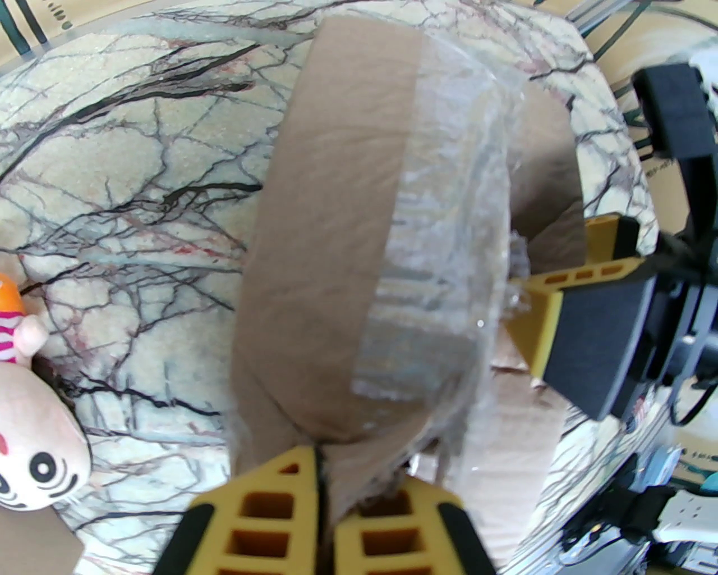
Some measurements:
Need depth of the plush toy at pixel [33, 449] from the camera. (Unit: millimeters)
Looking through the camera, the plush toy at pixel [33, 449] is about 144 millimeters away.
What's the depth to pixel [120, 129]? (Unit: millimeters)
The camera sees pixel [120, 129] at a depth of 247 millimeters.
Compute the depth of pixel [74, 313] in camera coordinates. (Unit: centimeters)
Along the camera's viewing axis, pixel [74, 313] is 23.0 centimeters out.
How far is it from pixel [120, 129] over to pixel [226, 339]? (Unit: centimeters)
Pixel [120, 129] and pixel [226, 339] sit about 18.6 centimeters from each other.
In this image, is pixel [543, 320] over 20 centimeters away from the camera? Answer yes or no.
No.
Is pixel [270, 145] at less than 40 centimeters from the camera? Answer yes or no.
Yes.
